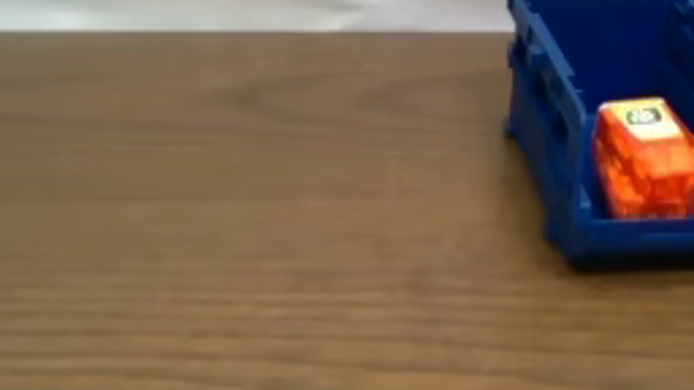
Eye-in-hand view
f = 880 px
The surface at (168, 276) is 0 inches above the table.
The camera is 10 inches above the table.
